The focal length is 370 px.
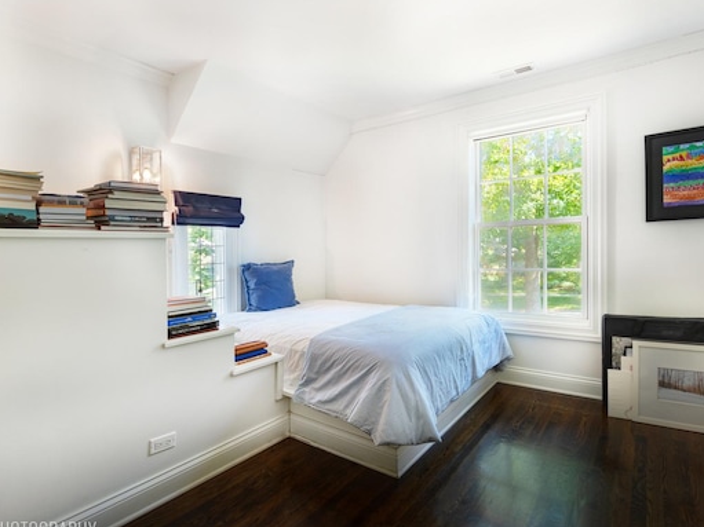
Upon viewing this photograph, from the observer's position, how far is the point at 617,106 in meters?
2.76

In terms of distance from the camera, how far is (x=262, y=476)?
2079 millimetres

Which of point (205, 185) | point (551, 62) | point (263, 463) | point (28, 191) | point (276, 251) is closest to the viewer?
point (28, 191)

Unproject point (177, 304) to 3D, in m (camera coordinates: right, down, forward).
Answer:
(-0.93, 0.22, 2.05)

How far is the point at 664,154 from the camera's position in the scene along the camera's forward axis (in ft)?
8.43

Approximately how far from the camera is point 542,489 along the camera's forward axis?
1.86 meters

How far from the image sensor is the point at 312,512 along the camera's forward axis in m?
1.78

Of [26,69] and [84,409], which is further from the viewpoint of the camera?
[26,69]

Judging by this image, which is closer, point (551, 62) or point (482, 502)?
point (482, 502)

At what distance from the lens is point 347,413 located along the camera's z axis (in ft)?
6.78

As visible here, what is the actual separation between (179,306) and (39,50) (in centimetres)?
201

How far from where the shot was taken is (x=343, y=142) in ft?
14.1

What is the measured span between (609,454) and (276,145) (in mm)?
3662

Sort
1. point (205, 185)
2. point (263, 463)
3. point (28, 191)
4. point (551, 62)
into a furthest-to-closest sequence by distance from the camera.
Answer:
point (205, 185), point (551, 62), point (263, 463), point (28, 191)

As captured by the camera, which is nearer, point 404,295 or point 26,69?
point 26,69

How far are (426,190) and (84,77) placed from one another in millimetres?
2901

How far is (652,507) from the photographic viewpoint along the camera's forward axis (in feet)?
5.54

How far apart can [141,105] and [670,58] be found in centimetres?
400

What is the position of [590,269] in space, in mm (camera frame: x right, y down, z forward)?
(1932, 42, 2927)

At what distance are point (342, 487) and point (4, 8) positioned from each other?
3337 millimetres

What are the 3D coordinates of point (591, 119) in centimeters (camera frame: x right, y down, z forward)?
(192, -116, 286)

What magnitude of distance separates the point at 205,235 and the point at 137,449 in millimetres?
2001

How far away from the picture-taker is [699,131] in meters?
2.44
